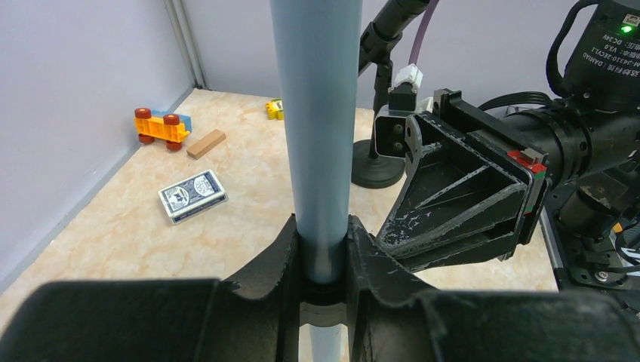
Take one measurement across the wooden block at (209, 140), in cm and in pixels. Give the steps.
Actual size ≈ 7.7 cm
Edges: (190, 155), (222, 131)
Size in pixels = √((222 − 190)² + (155 − 131)²) = 40 px
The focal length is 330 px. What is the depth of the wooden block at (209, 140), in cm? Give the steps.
Distance from the camera = focal length × actual size / size in pixels = 330 × 7.7 / 40 = 63.5 cm
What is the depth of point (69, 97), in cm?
50.1
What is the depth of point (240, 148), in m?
0.618
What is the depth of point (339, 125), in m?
0.081
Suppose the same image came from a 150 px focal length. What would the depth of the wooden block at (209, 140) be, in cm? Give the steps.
Distance from the camera = focal length × actual size / size in pixels = 150 × 7.7 / 40 = 28.9 cm
